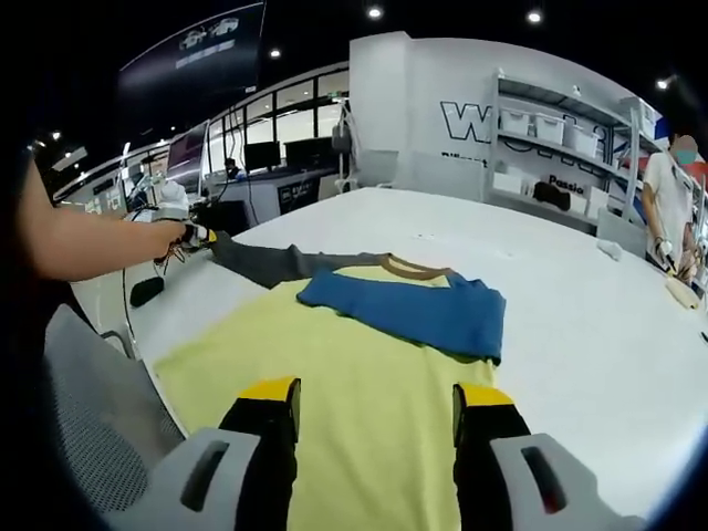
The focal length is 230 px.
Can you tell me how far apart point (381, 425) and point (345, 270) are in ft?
0.886

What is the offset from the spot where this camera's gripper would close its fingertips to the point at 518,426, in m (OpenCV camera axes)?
(0.041, -0.004, -0.072)

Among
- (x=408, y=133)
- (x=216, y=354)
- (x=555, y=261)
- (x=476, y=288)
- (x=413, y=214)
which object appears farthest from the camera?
(x=408, y=133)

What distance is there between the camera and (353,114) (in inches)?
86.84

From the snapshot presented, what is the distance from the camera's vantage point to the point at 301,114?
3171 millimetres

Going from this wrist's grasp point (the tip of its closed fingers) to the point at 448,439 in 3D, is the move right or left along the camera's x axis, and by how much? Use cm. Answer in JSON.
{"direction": "right", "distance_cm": 5.9}

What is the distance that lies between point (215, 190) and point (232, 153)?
98.94 inches

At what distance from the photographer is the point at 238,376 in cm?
21.5

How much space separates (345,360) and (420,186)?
1299mm

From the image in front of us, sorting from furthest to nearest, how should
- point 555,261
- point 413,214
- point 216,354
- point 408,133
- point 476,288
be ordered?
point 408,133 → point 413,214 → point 555,261 → point 476,288 → point 216,354

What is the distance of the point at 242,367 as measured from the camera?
22.6 centimetres

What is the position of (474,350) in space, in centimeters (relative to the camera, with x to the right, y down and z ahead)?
(12.1, 8.3, 23.6)

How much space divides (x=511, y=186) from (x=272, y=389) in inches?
85.95

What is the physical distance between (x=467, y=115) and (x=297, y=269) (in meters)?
2.629

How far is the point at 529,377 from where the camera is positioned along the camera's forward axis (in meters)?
0.203

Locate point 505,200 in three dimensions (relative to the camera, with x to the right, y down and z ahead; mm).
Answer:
(1364, -753, 1933)

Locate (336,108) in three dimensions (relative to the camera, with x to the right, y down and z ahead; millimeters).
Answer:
(-461, -2598, 2916)

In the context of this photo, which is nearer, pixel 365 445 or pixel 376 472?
pixel 376 472

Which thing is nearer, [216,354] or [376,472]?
[376,472]

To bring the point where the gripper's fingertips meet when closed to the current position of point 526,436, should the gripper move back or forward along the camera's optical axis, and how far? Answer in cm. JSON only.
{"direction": "back", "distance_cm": 7.9}

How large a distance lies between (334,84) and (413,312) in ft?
12.825

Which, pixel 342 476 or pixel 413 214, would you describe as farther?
pixel 413 214

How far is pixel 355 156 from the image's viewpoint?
2.353m

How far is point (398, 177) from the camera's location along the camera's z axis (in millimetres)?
2206

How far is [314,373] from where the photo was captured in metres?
0.228

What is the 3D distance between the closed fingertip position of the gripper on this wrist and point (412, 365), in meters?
0.122

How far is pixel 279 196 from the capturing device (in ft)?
6.691
